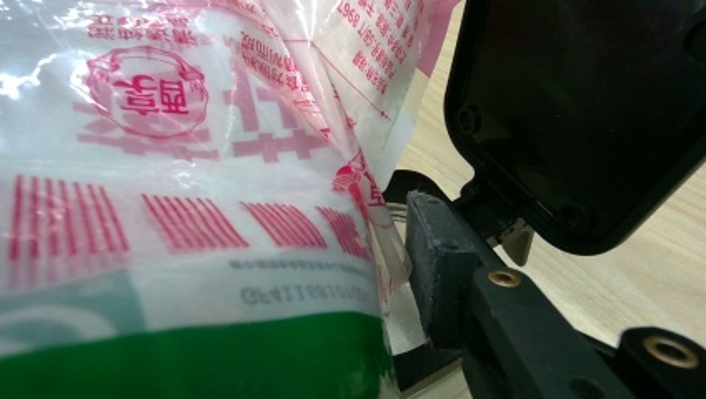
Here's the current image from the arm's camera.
| viewer distance to the black casing @ (x=583, y=117) | 8.9 centimetres |
| larger camera distance the point at (x=665, y=27) or the point at (x=536, y=123) | The point at (x=536, y=123) |
| foreground pick, the point at (x=655, y=261) vs the point at (x=588, y=92) | The point at (x=588, y=92) |
| viewer distance to the point at (x=443, y=170) | 24.5 centimetres |
| the point at (x=538, y=57) z distance from camera | 9.5 centimetres |
| camera range to the point at (x=690, y=143) | 7.0 centimetres |
